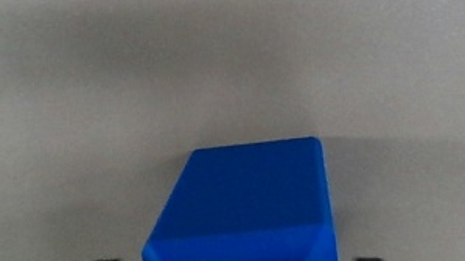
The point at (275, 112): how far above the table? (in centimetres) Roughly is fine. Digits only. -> 0
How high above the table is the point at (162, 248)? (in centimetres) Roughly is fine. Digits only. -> 6
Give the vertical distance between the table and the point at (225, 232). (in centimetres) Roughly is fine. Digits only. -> 6
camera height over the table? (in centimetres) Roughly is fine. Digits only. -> 20
